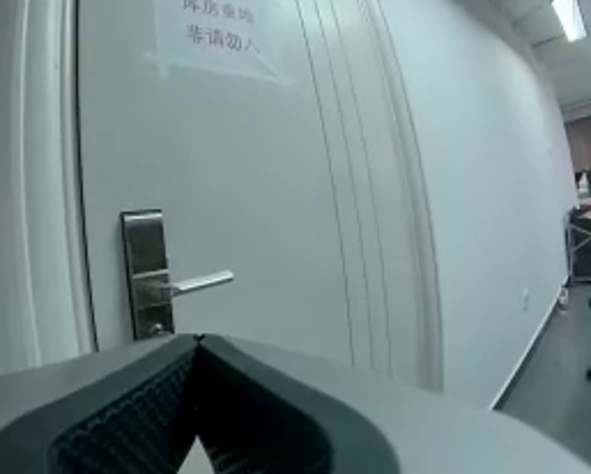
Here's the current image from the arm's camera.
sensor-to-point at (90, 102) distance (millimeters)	448
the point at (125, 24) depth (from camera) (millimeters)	480
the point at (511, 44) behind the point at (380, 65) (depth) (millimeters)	1450
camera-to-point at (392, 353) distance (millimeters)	942
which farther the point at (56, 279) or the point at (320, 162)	point at (320, 162)
